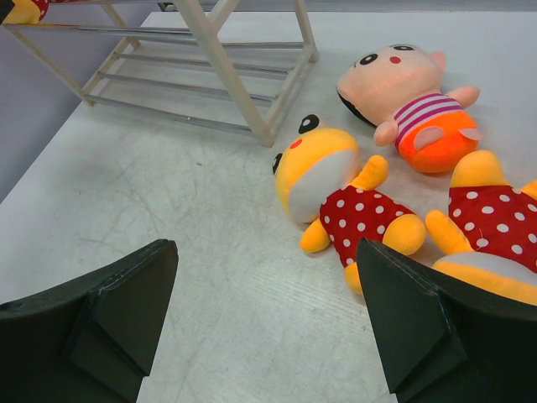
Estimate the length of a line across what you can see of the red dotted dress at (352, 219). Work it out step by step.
Actual size ≈ 7.0 cm
Edges: (329, 237), (385, 195)
Apparent size = √((385 − 329)² + (237 − 195)²) = 70 px
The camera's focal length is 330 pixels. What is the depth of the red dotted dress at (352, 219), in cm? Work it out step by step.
Distance = focal length × actual size ÷ apparent size = 330 × 7.0 ÷ 70 = 33.0 cm
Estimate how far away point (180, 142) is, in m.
0.549
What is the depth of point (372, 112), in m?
0.385
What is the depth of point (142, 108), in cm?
60.5
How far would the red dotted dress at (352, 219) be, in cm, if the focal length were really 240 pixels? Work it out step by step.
Distance = focal length × actual size ÷ apparent size = 240 × 7.0 ÷ 70 = 24.0 cm
